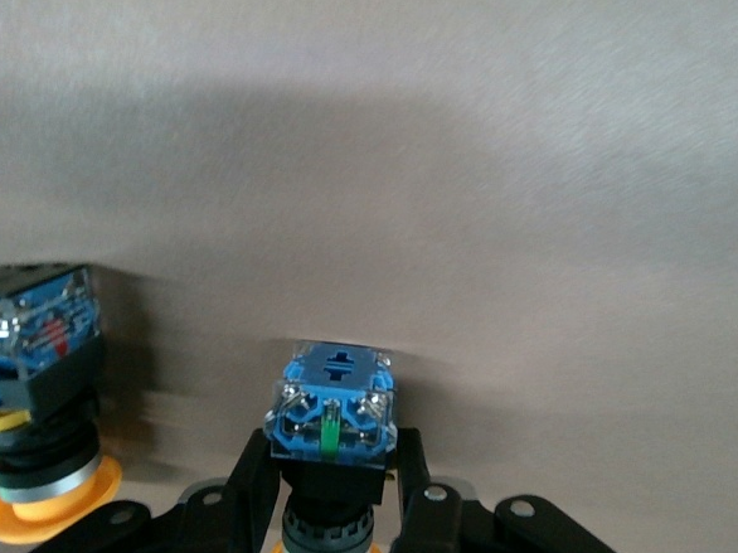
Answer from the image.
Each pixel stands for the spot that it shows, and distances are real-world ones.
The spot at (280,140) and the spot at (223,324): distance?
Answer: about 0.062m
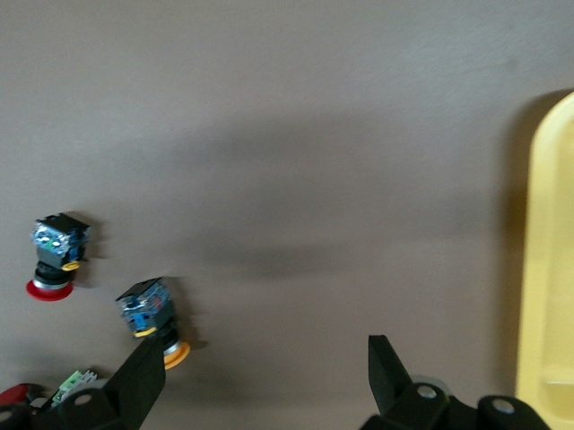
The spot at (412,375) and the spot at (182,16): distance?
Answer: about 0.355m
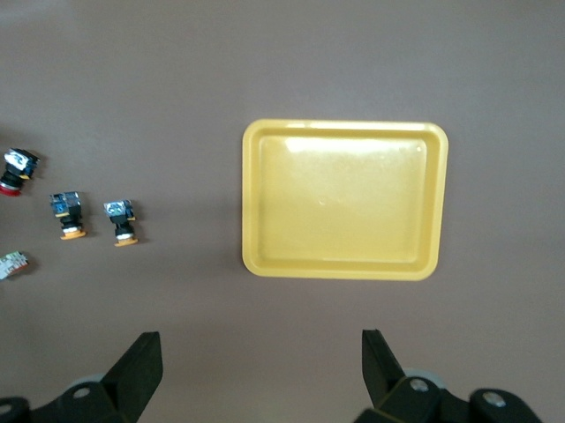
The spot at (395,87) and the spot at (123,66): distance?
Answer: about 0.455m
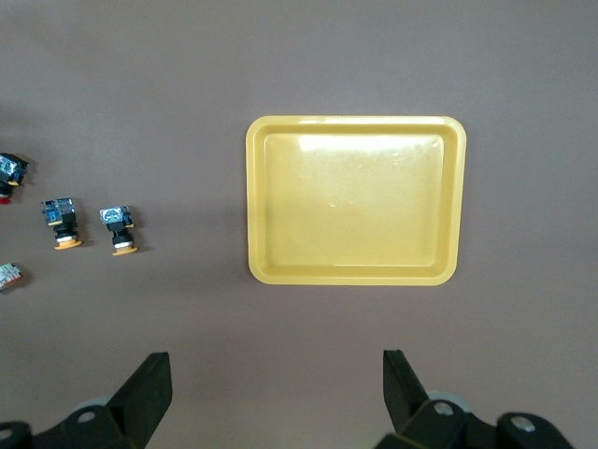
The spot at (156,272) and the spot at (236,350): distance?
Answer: about 0.194m
